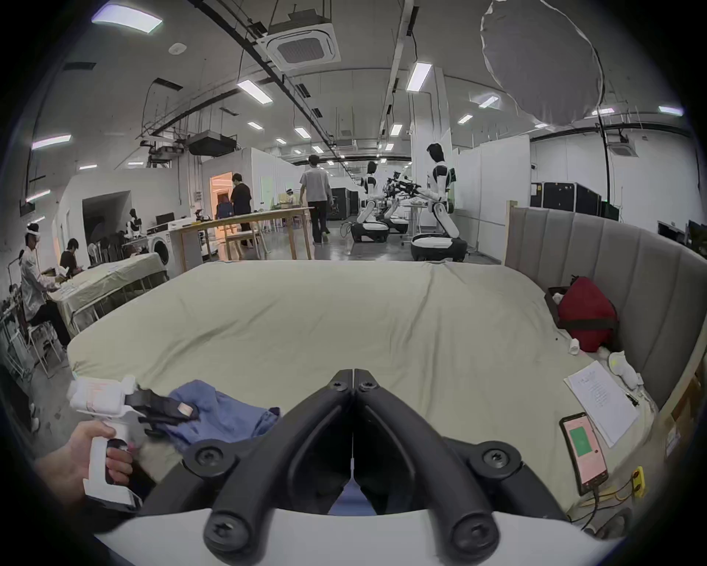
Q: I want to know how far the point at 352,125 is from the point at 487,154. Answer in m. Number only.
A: 6.85
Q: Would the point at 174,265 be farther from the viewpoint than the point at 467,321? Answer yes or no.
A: yes
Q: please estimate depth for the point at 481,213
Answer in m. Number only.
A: 2.74
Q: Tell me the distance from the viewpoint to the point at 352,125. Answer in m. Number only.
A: 6.97
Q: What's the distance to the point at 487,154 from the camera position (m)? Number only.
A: 2.27
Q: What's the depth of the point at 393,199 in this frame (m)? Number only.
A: 4.62
